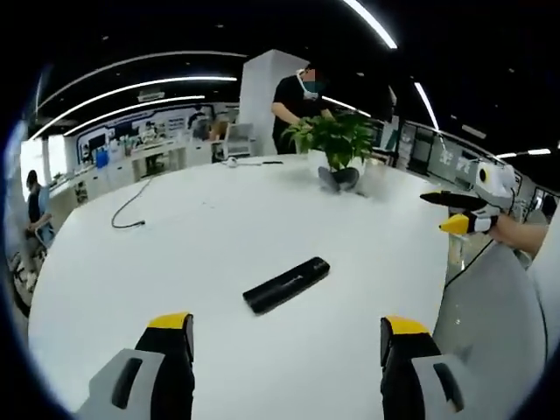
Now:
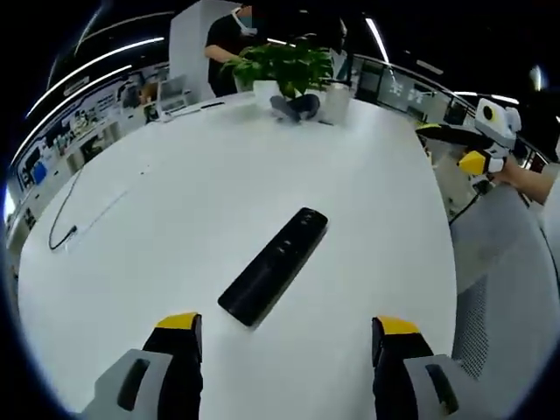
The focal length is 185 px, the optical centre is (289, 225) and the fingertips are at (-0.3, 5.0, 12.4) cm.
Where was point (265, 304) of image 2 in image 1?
[271, 304]
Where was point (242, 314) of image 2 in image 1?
[255, 305]
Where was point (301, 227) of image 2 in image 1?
[312, 270]
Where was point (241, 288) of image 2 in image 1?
[260, 291]
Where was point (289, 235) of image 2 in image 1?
[301, 272]
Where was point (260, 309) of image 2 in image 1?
[267, 306]
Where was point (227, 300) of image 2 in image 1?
[249, 295]
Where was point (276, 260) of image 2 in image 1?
[288, 282]
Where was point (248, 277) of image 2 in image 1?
[265, 287]
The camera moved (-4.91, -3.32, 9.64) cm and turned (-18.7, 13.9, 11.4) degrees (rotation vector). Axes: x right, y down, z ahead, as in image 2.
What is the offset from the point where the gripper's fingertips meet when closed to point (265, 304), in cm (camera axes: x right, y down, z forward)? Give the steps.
Match in image 1: (271, 304)
Lens distortion: small
Corrected for the turn = (271, 304) rotated by (18.7, -13.9, -11.4) degrees = (237, 248)
Parallax in y = 248 - 304 = -56 px
Pixels from centre = 248 - 225 = 23 px
Depth = (focal length * move down - pixels from centre * move ahead) / parallax = (185 * (-3.32) - 23 * 9.64) / (-56) = (-614.2 - 221.72) / (-56) = -835.92 / (-56) = 14.9 cm
Right of the camera ~ -2.1 cm
Down from the camera ~ 6.9 cm
Offset = (right, down, depth) - fingertips = (-2.1, 6.9, 14.9) - (-0.3, 5.0, 12.4) = (-1.8, 1.9, 2.5) cm
Is that point where the fingertips would close? no
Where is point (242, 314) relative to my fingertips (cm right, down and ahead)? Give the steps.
Match in image 1: (255, 305)
Lens distortion: significant, but it mostly cancels in the depth
Corrected for the turn = (255, 305) rotated by (18.7, -13.9, -11.4) degrees = (222, 252)
Parallax in y = 252 - 314 = -62 px
Pixels from centre = 252 - 225 = 27 px
Depth = (focal length * move down - pixels from centre * move ahead) / parallax = (185 * (-3.32) - 27 * 9.64) / (-62) = (-614.2 - 260.28) / (-62) = -874.48 / (-62) = 14.1 cm
Right of the camera ~ -4.0 cm
Down from the camera ~ 7.6 cm
Offset = (right, down, depth) - fingertips = (-4.0, 7.6, 14.1) - (-0.3, 5.0, 12.4) = (-3.7, 2.6, 1.7) cm
Is that point where the fingertips would close? no
